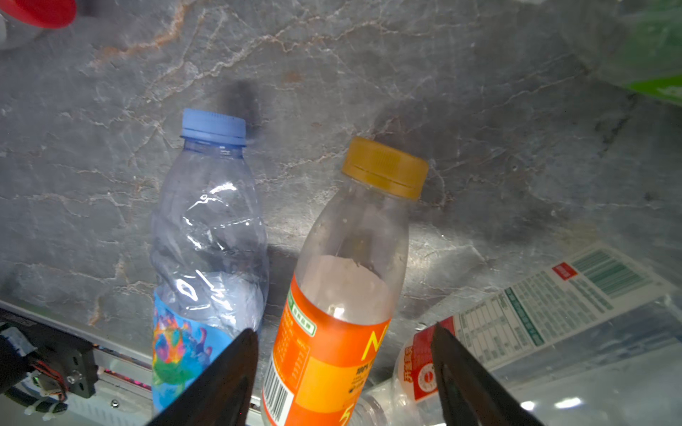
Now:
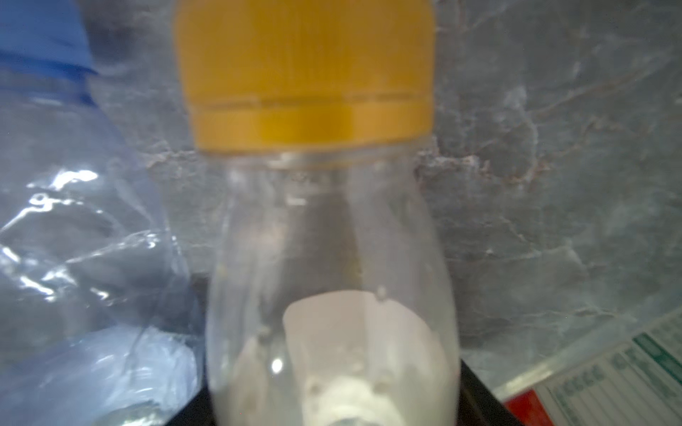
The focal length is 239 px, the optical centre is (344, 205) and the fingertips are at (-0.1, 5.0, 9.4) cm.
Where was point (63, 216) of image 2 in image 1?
[211, 206]
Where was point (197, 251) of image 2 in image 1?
[270, 231]
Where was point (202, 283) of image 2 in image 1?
[270, 250]
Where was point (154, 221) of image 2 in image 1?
[252, 212]
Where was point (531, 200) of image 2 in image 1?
[446, 216]
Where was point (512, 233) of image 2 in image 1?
[438, 234]
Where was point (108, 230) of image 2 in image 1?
[230, 215]
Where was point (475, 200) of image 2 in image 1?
[415, 213]
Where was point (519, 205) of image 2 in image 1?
[440, 218]
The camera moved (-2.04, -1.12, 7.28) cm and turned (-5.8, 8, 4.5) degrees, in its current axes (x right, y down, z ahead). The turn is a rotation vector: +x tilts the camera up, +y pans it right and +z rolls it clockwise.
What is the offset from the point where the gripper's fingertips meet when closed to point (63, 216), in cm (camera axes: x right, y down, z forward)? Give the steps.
In image 1: (211, 206)
Lens distortion: small
With the camera's turn undone = (211, 206) rotated by (5.8, -8, -4.5) degrees = (162, 194)
Disparity in x = 162 − 63 = 99 px
Pixels from centre = 162 − 344 = -182 px
Depth = (focal length × move right − pixels from centre × move ahead) / disparity = (239 × (-2.04) − (-182) × 7.28) / 99 = (-487.56 − (-1324.96)) / 99 = 837.4 / 99 = 8.5 cm
Right of the camera = (x − centre x) × depth / focal length = (63 − 344) × 8.5 / 239 = -10.0 cm
Down from the camera = (y − centre y) × depth / focal length = (216 − 205) × 8.5 / 239 = 0.4 cm
Offset = (right, down, depth) − fingertips = (-10.0, 0.4, 8.5) − (-0.1, 5.0, 9.4) = (-9.9, -4.6, -0.9) cm
Between the fingers? no
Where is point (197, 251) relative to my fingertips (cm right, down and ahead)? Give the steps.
In image 1: (270, 231)
Lens distortion: small
With the camera's turn undone = (270, 231) rotated by (5.8, -8, -4.5) degrees = (234, 215)
Disparity in x = 234 − 197 = 37 px
Pixels from centre = 234 − 344 = -110 px
Depth = (focal length × move right − pixels from centre × move ahead) / disparity = (239 × (-2.04) − (-110) × 7.28) / 37 = (-487.56 − (-800.8)) / 37 = 313.24 / 37 = 8.5 cm
Right of the camera = (x − centre x) × depth / focal length = (197 − 344) × 8.5 / 239 = -5.2 cm
Down from the camera = (y − centre y) × depth / focal length = (251 − 205) × 8.5 / 239 = 1.6 cm
Offset = (right, down, depth) − fingertips = (-5.2, 1.6, 8.5) − (-0.1, 5.0, 9.4) = (-5.1, -3.4, -0.9) cm
Between the fingers? no
